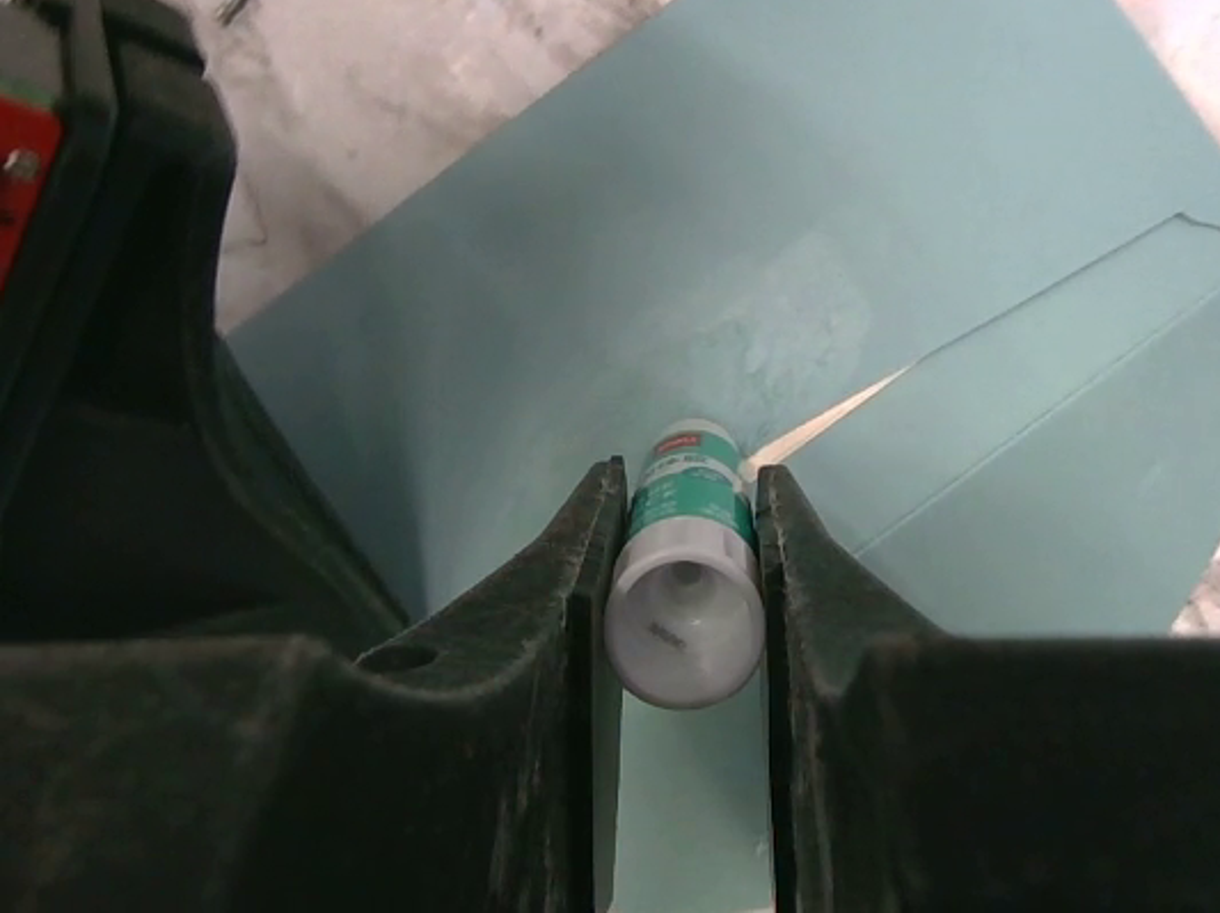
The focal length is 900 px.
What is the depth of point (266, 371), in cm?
18.0
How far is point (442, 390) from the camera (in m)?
0.179
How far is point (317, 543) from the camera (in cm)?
13.9
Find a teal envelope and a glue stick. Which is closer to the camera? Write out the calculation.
Teal envelope: pixel (898, 145), depth: about 17.9 cm
Glue stick: pixel (683, 609), depth: about 10.8 cm
Depths: 10.8 < 17.9
Answer: glue stick
